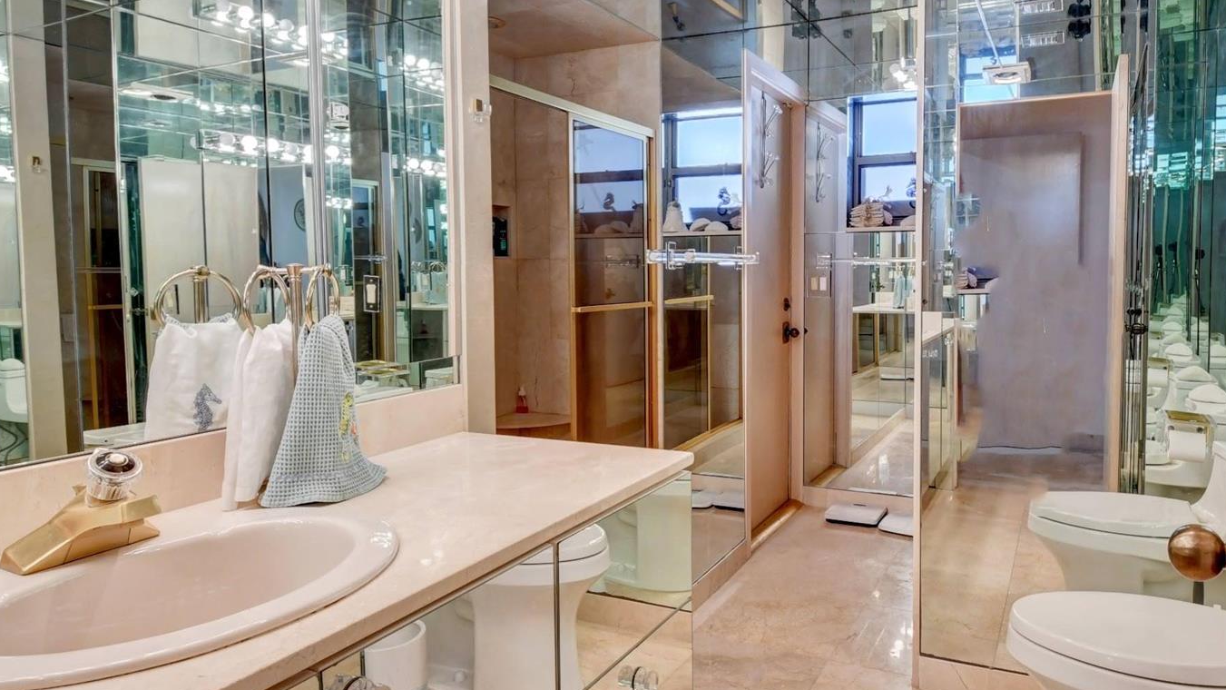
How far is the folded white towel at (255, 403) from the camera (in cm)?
110.7
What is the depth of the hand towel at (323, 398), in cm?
113.9
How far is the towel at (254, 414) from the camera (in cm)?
110.7
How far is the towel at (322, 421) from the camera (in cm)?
113.9
